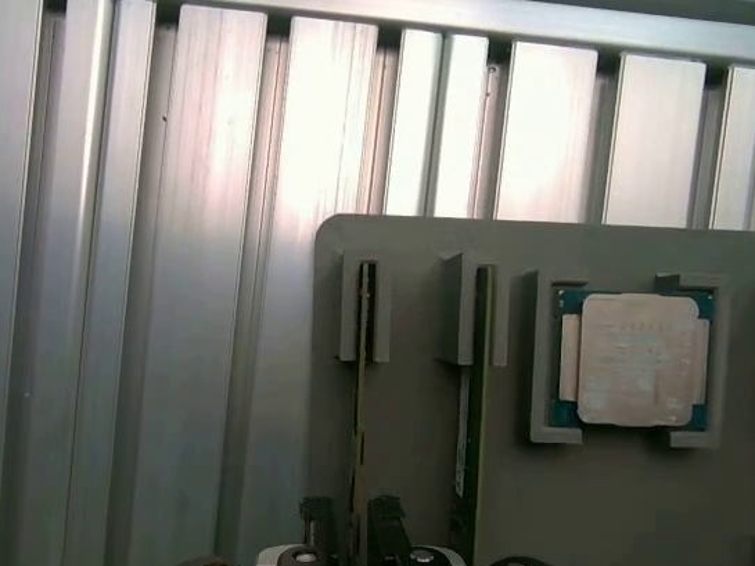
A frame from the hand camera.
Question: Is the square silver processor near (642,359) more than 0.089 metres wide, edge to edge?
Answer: No

